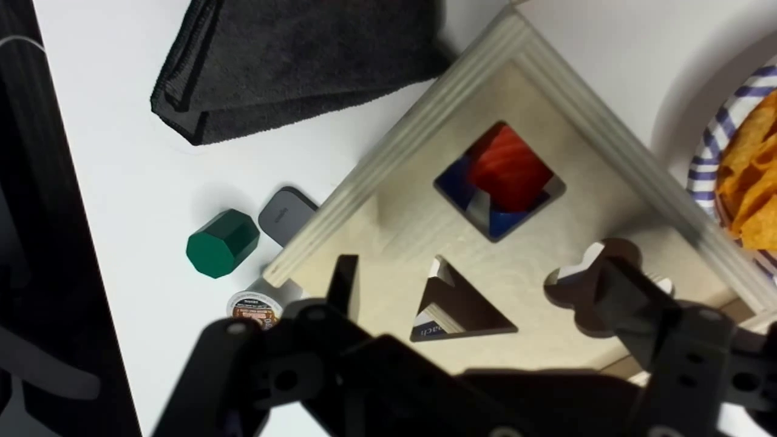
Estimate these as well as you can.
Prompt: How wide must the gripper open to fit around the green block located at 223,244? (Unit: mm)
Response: 38 millimeters.

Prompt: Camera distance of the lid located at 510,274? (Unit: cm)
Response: 17.7 centimeters.

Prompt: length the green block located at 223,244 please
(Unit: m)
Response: 0.054 meters.

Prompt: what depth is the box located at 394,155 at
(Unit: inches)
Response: 6.1 inches.

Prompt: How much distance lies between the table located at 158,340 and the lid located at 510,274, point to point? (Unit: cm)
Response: 40.0 centimeters.

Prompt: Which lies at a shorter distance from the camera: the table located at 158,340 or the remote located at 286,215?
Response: The remote.

